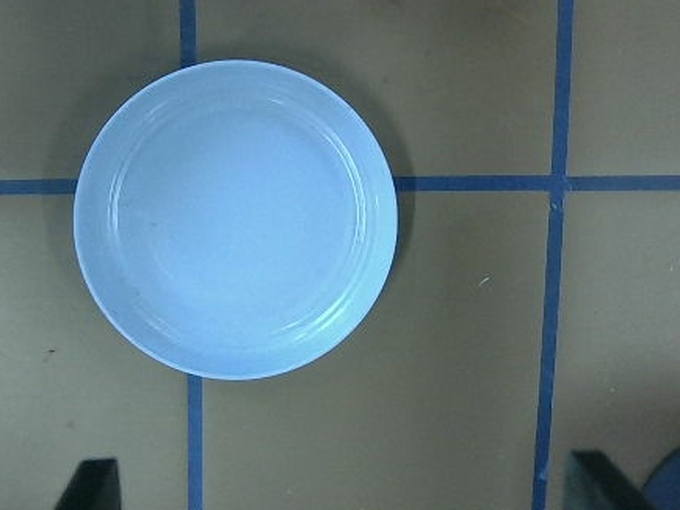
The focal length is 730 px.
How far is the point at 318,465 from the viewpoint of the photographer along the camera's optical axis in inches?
20.11

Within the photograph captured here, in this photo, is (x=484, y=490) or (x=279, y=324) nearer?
(x=279, y=324)

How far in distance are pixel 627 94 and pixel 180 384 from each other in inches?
13.70

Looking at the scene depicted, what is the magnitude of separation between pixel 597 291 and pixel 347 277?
0.556 ft

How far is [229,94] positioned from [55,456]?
0.891 feet

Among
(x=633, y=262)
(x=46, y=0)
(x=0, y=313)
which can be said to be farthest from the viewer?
(x=633, y=262)

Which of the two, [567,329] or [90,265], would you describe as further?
[567,329]

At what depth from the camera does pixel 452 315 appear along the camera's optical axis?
49.7 cm

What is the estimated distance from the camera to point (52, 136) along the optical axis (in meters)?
0.45

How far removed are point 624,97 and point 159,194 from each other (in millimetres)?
305

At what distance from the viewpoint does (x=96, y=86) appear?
443mm

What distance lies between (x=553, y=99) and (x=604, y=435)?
23.5 centimetres

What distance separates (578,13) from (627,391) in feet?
0.84

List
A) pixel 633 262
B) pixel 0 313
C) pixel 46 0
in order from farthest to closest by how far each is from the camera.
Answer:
pixel 633 262, pixel 0 313, pixel 46 0

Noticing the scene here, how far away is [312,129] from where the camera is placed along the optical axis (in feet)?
1.48

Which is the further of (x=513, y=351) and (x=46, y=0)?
(x=513, y=351)

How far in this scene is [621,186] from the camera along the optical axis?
1.609 ft

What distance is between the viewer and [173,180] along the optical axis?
17.89 inches

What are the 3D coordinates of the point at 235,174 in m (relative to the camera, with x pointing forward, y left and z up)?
(0.458, 0.066, 0.051)

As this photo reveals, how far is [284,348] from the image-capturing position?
479 mm

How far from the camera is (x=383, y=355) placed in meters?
0.50

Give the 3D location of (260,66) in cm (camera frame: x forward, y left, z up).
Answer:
(43.1, 4.7, 11.4)

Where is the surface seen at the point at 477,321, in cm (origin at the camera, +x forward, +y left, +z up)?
(50.0, -9.1, -4.4)
